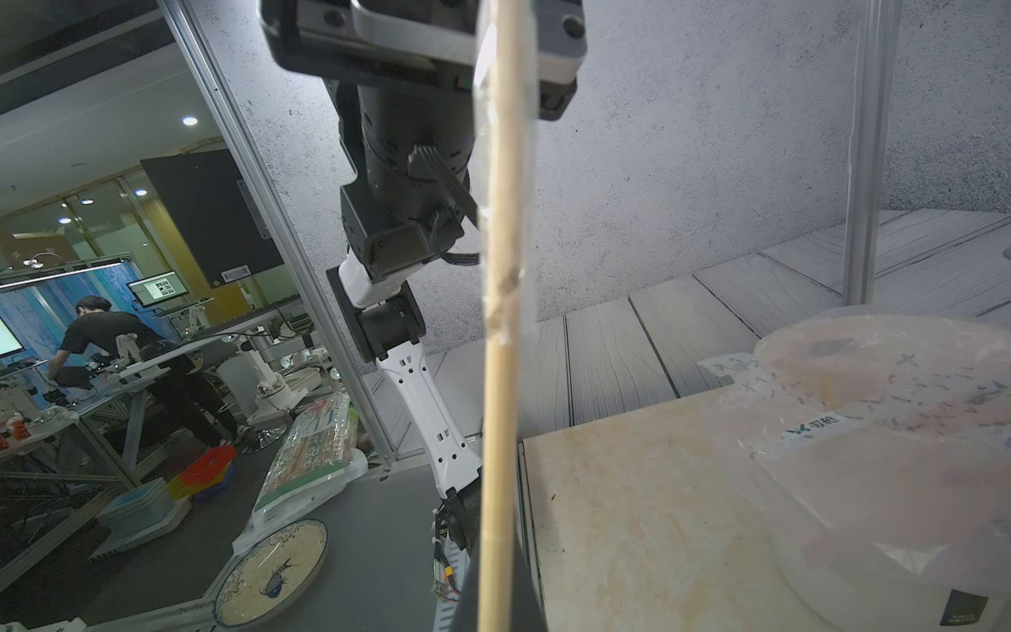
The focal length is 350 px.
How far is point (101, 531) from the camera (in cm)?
199.9
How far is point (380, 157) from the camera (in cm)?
19.2
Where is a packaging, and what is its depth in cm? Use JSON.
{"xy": [861, 415], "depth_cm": 25.3}
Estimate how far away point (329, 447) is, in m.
0.715
